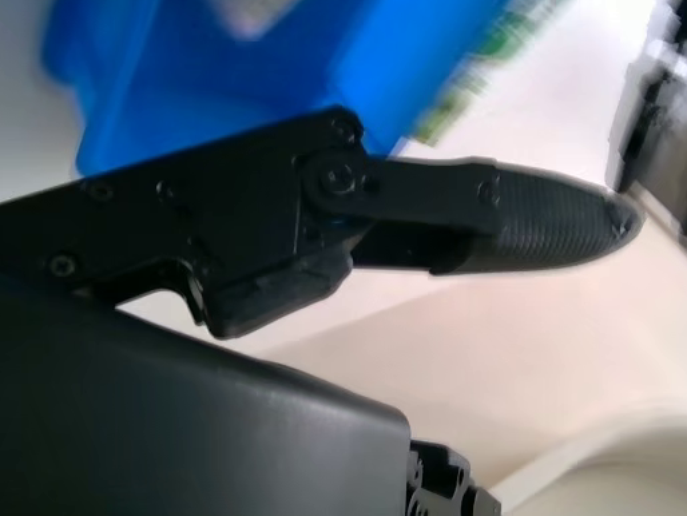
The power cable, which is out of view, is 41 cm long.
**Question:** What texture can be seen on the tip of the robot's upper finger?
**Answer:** The fingertip has a row of fine parallel ridges across it.

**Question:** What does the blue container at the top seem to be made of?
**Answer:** Smooth plastic

**Question:** distance between the point at (52, 158) and the tray located at (377, 38)? Report lengths in millimetres. Just the number.
**Answer:** 187

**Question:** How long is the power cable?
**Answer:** The power cable is 41 cm long.

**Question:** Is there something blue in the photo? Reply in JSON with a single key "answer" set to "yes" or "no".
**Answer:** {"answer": "yes"}

